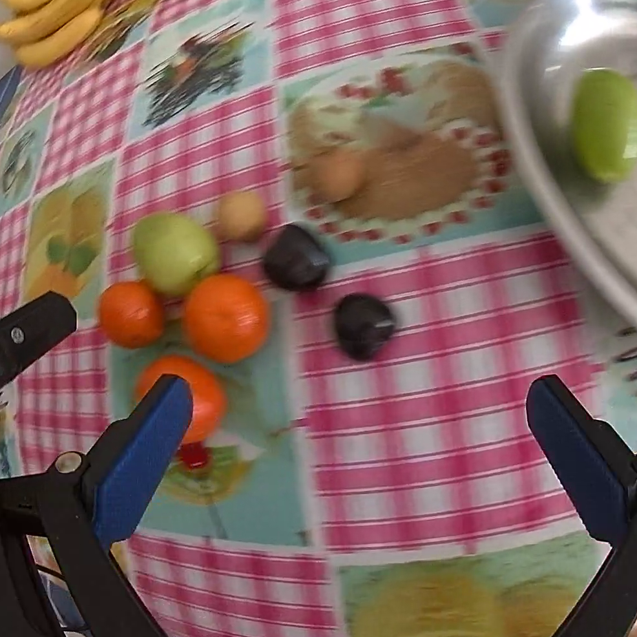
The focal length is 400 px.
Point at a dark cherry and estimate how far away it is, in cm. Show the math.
Location: (364, 323)
Edges: (336, 304), (384, 344)
Span in the image = √((384 − 336)² + (344 − 304)²) = 62 px
Physical span ≈ 2.4 cm
Distance = focal length × physical span ÷ span in the image = 400 × 2.4 ÷ 62 = 15.5 cm
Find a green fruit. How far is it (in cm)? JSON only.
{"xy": [608, 119], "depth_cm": 13.2}
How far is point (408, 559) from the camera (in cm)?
13.1
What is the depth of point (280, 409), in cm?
16.3
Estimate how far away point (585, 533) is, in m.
0.115
